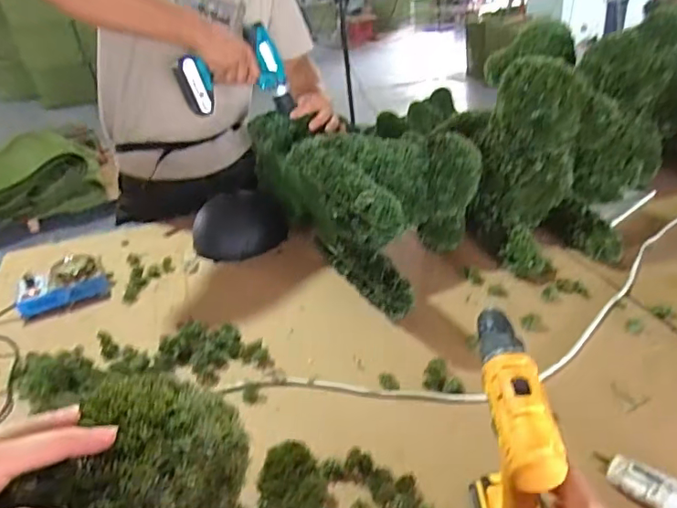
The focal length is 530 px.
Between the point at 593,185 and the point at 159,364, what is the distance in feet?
3.339

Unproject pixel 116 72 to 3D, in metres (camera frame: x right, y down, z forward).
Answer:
(-0.501, -0.411, 1.224)

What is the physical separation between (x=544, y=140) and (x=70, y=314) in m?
0.958

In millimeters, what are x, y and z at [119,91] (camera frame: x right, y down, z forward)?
(-504, -374, 1247)

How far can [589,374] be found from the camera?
2.434 feet

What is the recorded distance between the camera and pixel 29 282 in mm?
1083

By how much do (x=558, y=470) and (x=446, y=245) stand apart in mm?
688

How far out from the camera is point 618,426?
66.6 centimetres

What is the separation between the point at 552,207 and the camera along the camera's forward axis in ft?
3.625

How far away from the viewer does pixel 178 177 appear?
4.478 feet

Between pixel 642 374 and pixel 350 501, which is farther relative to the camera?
pixel 642 374

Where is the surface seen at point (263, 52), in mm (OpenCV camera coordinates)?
(-153, -416, 1096)

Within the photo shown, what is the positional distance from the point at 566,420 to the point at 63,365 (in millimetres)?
746

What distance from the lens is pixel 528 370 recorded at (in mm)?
466

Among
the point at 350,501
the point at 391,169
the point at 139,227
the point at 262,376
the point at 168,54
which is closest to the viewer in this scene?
the point at 350,501

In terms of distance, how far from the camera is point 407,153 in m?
1.000

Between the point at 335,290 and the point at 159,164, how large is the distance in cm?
61.2

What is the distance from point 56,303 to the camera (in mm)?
1044

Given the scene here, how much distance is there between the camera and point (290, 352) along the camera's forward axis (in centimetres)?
85.4

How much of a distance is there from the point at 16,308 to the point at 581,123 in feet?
3.762

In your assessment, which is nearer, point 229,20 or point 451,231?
point 451,231

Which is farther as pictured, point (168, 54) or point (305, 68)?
point (305, 68)

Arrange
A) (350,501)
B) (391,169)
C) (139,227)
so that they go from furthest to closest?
1. (139,227)
2. (391,169)
3. (350,501)
